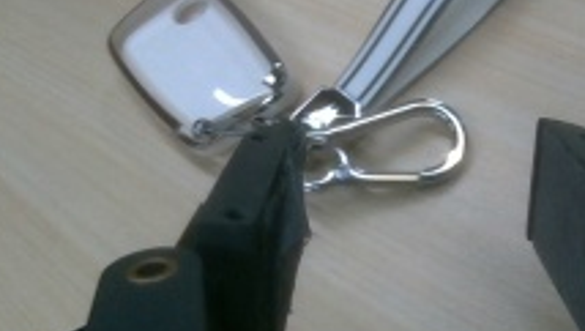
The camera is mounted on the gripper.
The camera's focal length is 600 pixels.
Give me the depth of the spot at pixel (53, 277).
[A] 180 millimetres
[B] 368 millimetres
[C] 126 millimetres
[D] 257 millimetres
A
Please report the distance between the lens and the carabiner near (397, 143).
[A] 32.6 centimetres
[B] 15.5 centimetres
B
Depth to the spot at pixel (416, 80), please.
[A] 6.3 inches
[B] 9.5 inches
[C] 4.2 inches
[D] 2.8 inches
A
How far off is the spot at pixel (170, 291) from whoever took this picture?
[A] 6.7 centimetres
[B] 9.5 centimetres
A
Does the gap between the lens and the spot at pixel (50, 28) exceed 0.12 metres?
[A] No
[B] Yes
B
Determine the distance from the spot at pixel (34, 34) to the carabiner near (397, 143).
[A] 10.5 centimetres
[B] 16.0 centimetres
B
